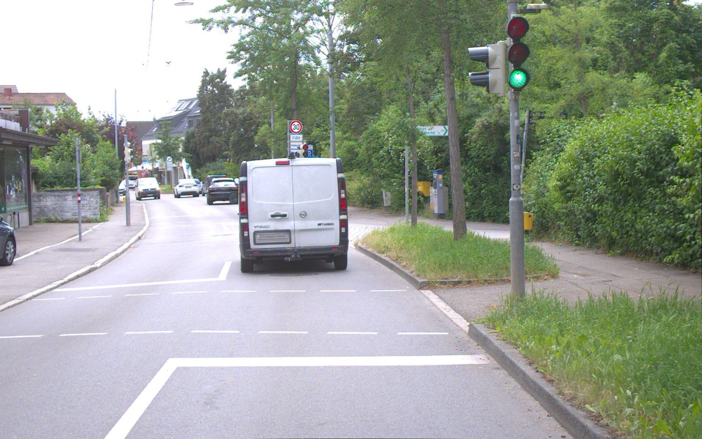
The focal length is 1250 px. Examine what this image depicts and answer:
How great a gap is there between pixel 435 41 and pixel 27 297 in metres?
7.60

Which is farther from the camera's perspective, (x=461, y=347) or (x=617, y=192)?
(x=617, y=192)

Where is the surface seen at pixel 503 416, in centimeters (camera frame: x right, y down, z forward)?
(102, 133, 830)

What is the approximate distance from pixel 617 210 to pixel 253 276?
6.74 metres

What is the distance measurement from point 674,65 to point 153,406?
3857 centimetres

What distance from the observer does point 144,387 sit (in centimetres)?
941

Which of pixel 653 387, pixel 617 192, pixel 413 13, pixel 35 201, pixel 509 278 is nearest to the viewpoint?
pixel 653 387

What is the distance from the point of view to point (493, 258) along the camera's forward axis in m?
18.1

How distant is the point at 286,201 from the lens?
20.4m

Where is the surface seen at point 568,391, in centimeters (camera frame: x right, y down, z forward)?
(148, 118, 844)

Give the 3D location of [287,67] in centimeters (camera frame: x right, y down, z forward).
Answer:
(-269, -647, 5520)

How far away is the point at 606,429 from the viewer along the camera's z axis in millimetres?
7232

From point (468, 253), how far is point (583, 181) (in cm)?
813

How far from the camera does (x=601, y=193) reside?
23.6 metres

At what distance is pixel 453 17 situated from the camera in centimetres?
2016

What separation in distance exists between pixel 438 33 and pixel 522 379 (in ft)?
37.8

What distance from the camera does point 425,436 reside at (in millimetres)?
7713

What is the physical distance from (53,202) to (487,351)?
43.5 meters

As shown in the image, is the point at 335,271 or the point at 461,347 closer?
the point at 461,347

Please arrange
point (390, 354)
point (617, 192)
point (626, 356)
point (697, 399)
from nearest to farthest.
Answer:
point (697, 399) → point (626, 356) → point (390, 354) → point (617, 192)

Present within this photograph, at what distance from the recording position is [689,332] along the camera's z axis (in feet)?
27.2

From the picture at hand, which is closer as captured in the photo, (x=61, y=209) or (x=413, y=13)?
(x=413, y=13)

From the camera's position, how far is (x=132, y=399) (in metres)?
8.95
